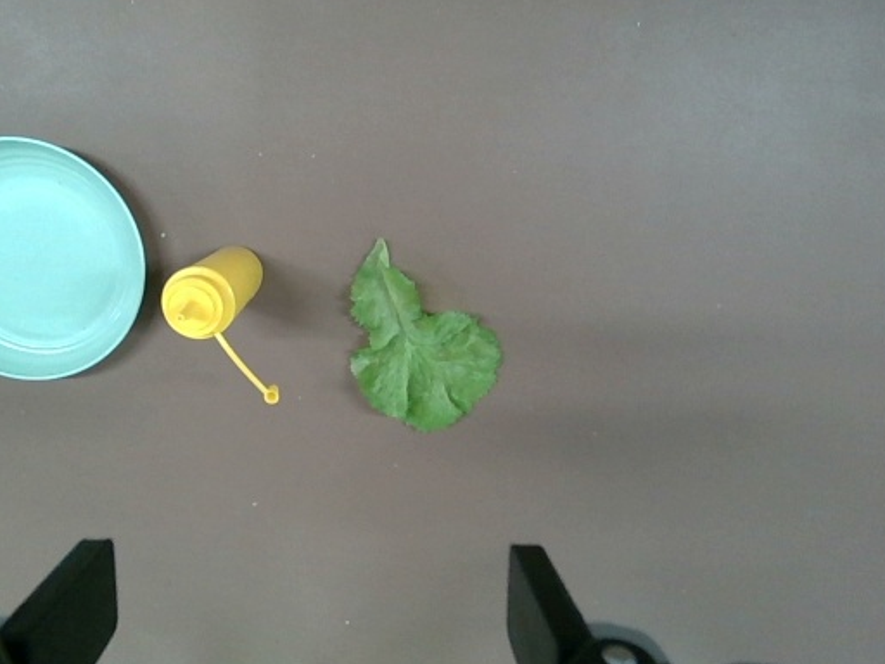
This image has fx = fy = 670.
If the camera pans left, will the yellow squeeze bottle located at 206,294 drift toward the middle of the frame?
Yes.

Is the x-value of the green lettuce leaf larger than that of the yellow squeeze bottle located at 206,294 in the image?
Yes.

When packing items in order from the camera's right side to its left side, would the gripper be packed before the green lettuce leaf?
No.

